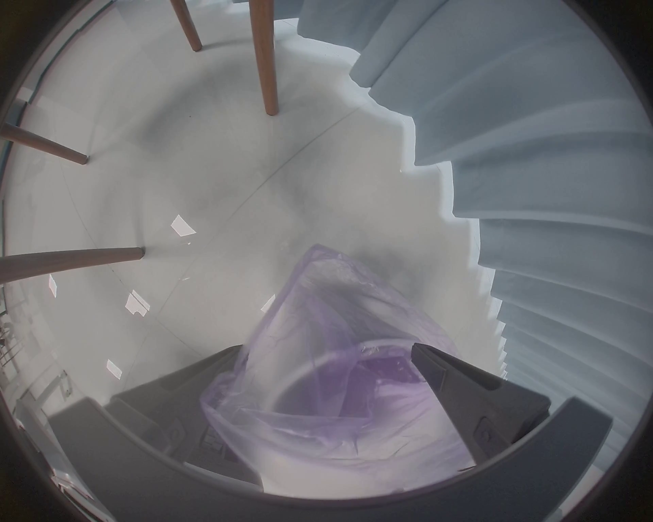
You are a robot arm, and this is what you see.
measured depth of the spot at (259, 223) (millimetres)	334
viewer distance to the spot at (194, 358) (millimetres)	337
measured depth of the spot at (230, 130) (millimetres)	284
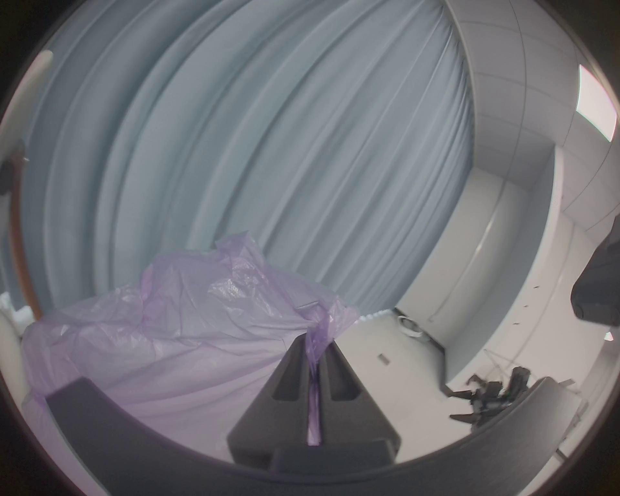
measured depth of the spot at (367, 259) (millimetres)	1016
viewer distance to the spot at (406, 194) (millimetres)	915
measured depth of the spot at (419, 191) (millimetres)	1002
